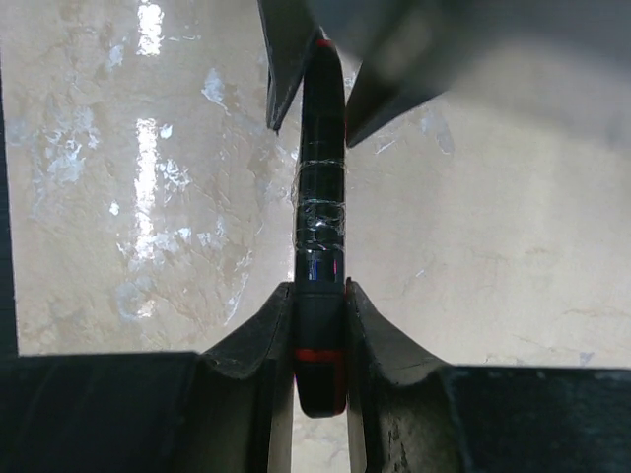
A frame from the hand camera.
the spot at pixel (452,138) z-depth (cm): 32.5
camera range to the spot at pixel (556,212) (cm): 35.6
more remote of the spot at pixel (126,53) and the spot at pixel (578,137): spot at pixel (578,137)
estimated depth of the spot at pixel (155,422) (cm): 3.1
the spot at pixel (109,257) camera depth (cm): 29.8
